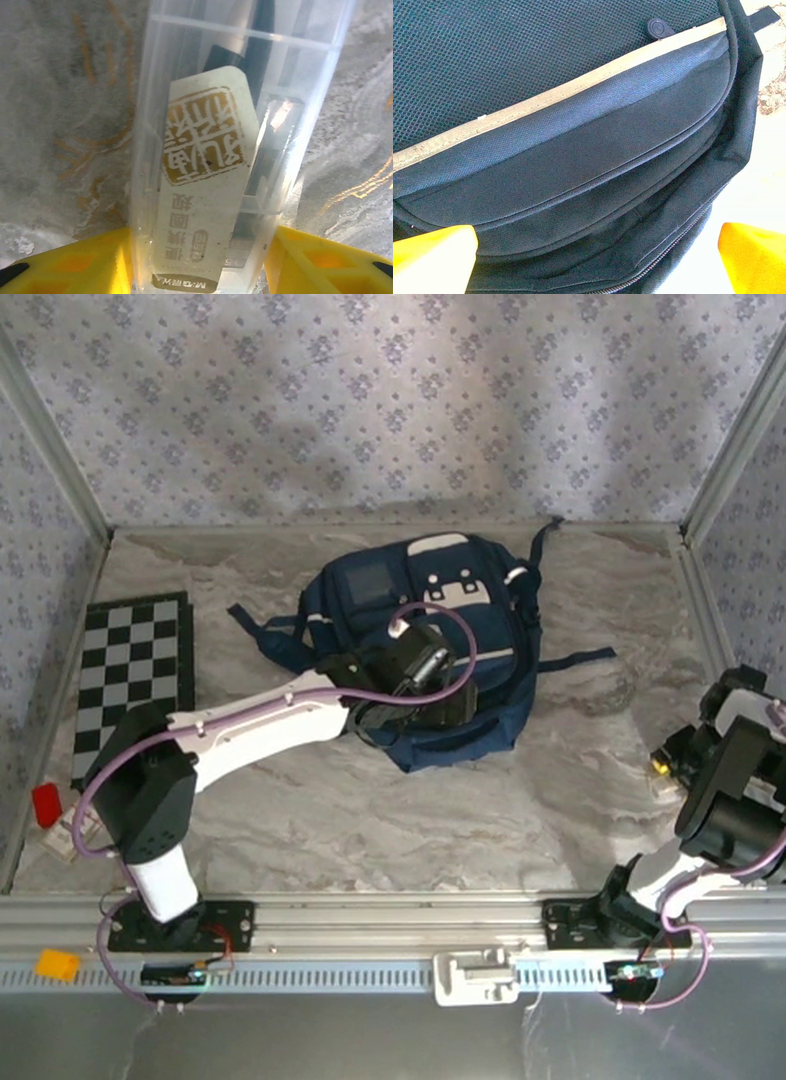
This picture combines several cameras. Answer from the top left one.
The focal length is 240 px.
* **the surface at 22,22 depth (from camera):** 6.4 centimeters
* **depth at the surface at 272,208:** 7.7 centimeters
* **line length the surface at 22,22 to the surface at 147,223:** 6.7 centimeters
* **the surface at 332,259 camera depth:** 7.0 centimeters
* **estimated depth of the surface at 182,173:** 6.6 centimeters
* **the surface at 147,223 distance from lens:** 7.6 centimeters
